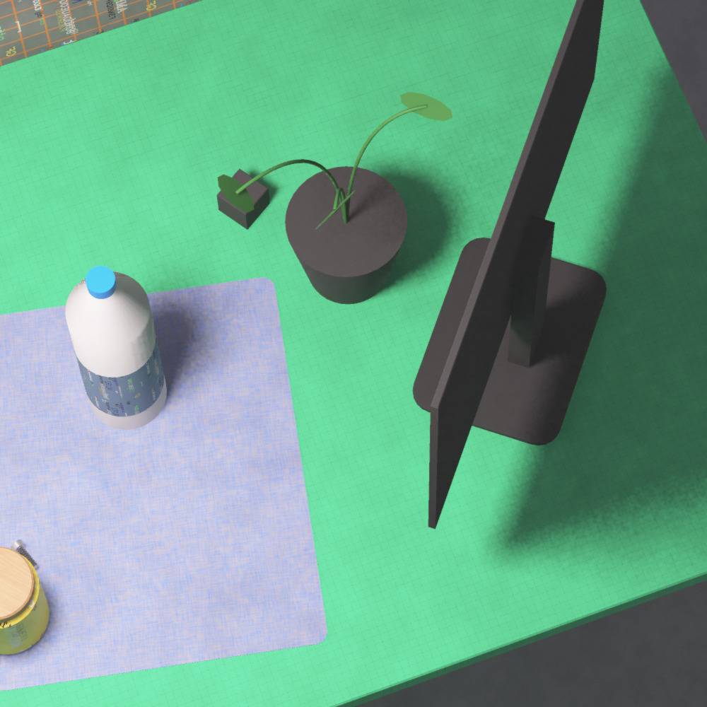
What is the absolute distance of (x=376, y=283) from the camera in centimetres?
326.5

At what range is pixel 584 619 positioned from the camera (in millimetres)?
3178

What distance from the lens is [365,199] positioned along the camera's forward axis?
3230 mm

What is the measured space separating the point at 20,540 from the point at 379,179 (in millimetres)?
555

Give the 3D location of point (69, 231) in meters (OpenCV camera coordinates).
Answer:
(-0.323, -0.139, 3.354)

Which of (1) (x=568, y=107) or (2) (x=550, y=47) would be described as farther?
(2) (x=550, y=47)

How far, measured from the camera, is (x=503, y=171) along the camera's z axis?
337.3 cm

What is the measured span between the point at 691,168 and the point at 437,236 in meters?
0.30

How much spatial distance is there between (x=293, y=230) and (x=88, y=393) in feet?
0.93

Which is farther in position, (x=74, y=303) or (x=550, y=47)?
(x=550, y=47)

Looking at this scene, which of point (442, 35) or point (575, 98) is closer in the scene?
point (575, 98)

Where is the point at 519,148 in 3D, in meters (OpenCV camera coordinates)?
(0.190, -0.235, 3.384)

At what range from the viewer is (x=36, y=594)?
10.112ft

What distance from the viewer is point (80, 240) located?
334.9 cm

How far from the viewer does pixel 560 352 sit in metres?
3.28

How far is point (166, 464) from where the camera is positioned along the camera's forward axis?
3.24 metres

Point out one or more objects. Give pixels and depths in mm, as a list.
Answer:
- cube (256,194): 3322 mm
- monitor (514,294): 3100 mm

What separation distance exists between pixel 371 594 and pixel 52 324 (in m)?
0.48
